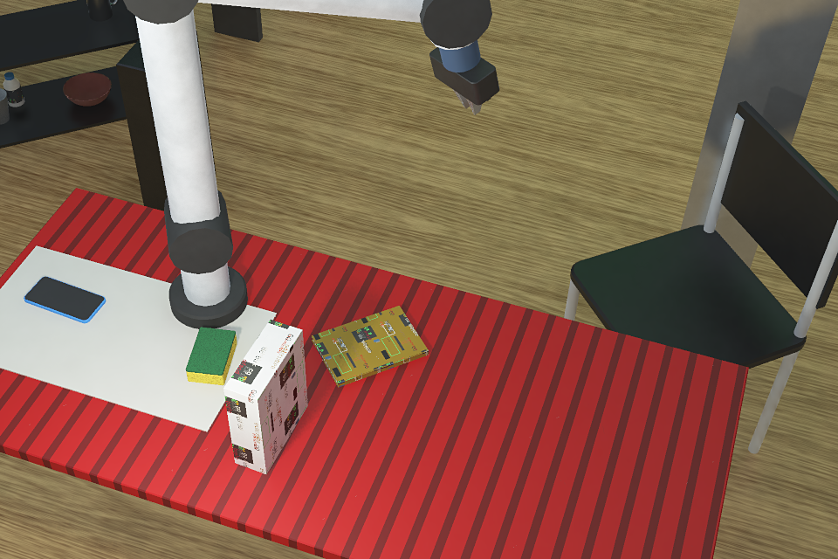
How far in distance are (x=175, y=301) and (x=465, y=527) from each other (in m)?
0.688

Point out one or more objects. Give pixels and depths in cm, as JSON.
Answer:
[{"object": "box", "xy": [267, 396], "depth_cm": 179.2}, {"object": "book", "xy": [369, 346], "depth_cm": 208.2}]

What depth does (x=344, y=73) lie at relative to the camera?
410.9cm

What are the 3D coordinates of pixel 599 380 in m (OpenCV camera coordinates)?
(0.323, 0.181, 2.056)

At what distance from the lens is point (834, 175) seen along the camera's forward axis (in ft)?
12.423

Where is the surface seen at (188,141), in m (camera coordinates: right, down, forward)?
(-0.368, -0.221, 1.831)

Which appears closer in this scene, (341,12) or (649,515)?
(341,12)

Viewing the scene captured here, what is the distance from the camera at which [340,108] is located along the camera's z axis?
13.018ft

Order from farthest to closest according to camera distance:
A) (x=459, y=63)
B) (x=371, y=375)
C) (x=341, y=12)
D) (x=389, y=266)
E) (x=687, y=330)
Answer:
(x=389, y=266)
(x=687, y=330)
(x=371, y=375)
(x=459, y=63)
(x=341, y=12)

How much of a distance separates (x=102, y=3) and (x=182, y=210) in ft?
6.736

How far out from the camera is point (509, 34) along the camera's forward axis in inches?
169.59

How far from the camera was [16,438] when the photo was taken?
1.936 metres

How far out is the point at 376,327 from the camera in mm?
2113

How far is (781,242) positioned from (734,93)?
0.420m

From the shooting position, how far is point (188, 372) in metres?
2.007

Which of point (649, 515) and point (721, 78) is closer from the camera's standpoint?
point (649, 515)

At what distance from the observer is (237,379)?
5.840 ft

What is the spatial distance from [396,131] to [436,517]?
7.303 feet
